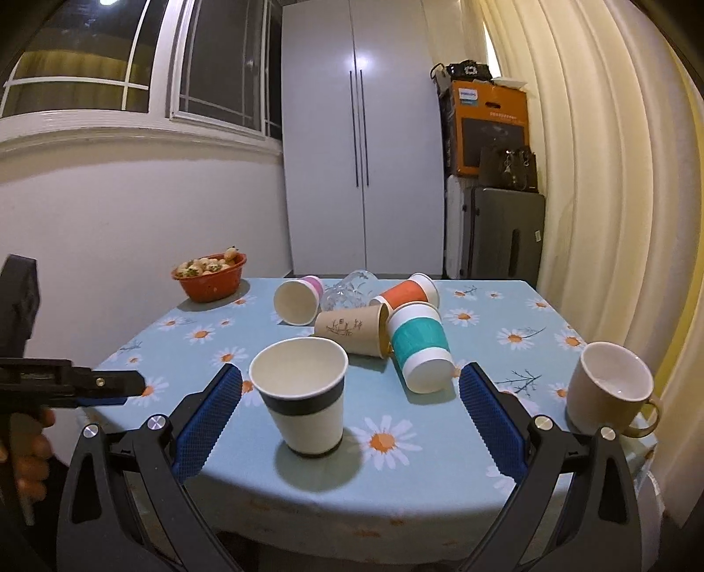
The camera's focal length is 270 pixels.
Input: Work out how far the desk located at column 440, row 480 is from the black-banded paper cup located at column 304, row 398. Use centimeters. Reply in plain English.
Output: Looks like 13.3cm.
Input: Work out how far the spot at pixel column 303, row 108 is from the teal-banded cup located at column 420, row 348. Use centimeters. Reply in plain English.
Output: Looks like 174.1cm.
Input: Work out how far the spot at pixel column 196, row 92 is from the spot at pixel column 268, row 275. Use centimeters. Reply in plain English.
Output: Looks like 110.5cm.
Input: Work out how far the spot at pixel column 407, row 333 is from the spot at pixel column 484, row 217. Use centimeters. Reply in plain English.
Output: Looks like 102.2cm.
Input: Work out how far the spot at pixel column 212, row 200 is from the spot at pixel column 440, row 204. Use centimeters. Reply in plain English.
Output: Looks like 126.7cm.
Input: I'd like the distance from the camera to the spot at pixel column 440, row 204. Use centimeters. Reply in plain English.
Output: Roughly 153.1cm.
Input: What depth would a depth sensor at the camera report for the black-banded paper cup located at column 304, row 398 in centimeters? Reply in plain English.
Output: It's about 16.4cm away.
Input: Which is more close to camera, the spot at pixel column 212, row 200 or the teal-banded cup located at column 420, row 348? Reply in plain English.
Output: The teal-banded cup located at column 420, row 348 is nearer.
